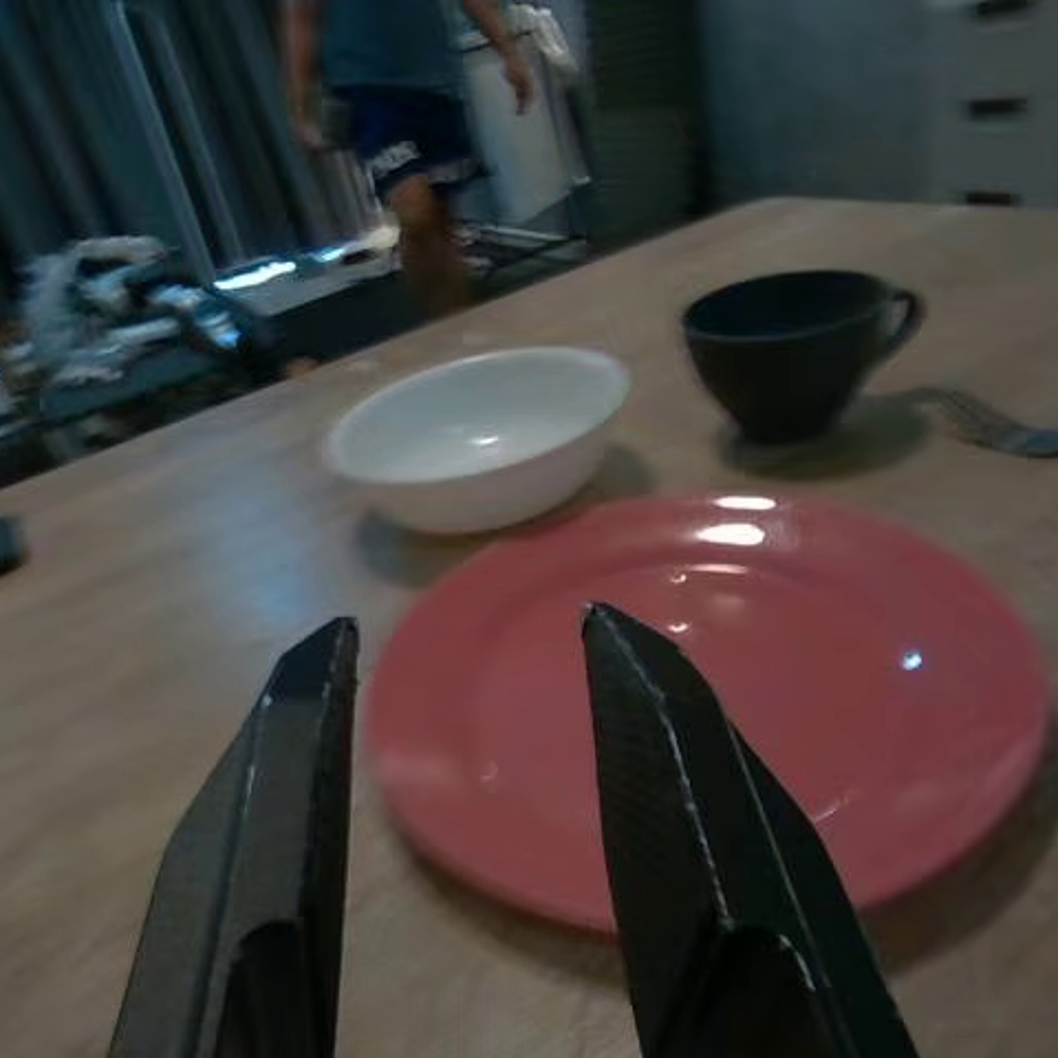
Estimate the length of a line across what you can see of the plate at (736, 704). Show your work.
Physical size ≈ 20.4 cm
Endpoints: (368, 741), (1041, 674)
Apparent size = √((1041 − 368)² + (741 − 674)²) = 676 px
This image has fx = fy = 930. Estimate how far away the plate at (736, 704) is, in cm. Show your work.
Depth = focal length × physical size / apparent size = 930 × 20.4 / 676 = 28.1 cm
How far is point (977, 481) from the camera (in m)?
0.390
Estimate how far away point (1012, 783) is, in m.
0.240
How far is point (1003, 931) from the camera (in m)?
0.221
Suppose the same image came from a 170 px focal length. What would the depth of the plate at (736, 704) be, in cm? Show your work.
Depth = focal length × physical size / apparent size = 170 × 20.4 / 676 = 5.1 cm
